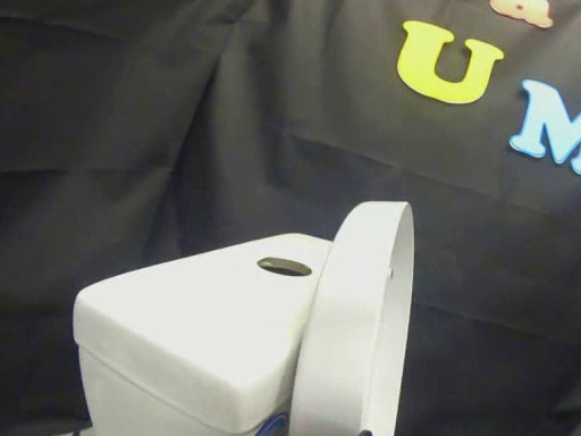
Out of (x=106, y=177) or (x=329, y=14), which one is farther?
(x=329, y=14)

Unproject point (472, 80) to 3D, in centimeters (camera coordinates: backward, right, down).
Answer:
(-98.0, 53.6, -53.3)

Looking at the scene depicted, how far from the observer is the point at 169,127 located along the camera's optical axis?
97.9 cm

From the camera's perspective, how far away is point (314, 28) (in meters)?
1.048

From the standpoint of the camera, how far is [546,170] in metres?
0.907

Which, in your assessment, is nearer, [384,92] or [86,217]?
[86,217]

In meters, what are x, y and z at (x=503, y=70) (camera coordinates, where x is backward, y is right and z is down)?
(-0.958, 0.645, -0.596)

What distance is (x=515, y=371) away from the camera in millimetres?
910

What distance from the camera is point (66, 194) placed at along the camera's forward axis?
29.29 inches

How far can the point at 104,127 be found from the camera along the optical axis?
0.787m

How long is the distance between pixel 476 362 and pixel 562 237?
53.3cm

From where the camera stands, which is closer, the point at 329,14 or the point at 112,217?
the point at 112,217

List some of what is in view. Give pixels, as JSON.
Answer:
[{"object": "white tank", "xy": [187, 344]}, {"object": "white toilet lid", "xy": [353, 324]}]

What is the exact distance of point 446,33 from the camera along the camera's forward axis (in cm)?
100.2

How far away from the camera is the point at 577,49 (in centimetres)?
88.5

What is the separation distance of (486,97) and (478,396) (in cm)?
112.2

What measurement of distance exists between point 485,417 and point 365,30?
156.5 centimetres

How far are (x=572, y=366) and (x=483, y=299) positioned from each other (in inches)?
18.75
